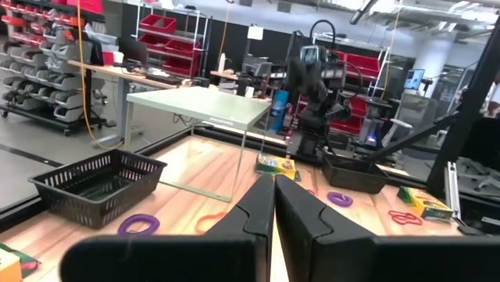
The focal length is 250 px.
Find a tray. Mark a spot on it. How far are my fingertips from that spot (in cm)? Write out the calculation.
Where the fingertips would meet: at (275, 187), depth ≈ 11.0 cm
Tray: at (353, 175), depth ≈ 61.8 cm
Ahead = object depth - fingertip depth = 61.8 - 11.0 = 50.8 cm
Right of the fingertips ≈ 23.8 cm
Down from the fingertips ≈ 5.8 cm
Total distance = sqrt(ahead^2 + right^2 + down^2) = sqrt(50.8^2 + 23.8^2 + 5.8^2) = 56.4 cm
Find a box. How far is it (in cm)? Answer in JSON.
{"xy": [431, 210], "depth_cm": 56.5}
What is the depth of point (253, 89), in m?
2.392
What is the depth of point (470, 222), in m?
0.678
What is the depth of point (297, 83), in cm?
59.1
